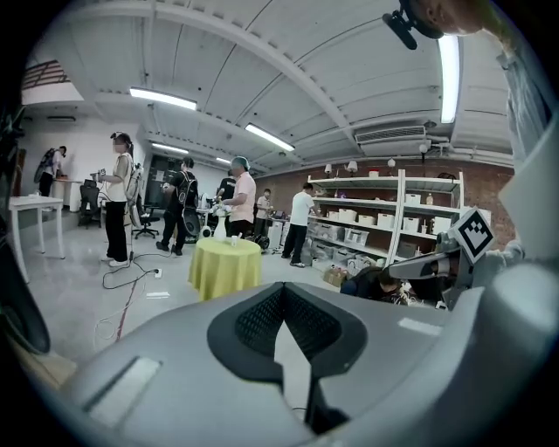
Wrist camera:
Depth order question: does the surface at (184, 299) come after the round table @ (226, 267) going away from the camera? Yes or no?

Yes

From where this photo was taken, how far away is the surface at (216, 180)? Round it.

530 cm

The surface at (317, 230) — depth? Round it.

268 cm

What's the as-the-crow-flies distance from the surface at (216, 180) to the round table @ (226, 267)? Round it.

561 cm

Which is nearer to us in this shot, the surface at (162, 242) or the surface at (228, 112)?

The surface at (162, 242)

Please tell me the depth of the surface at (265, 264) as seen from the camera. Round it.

238 cm

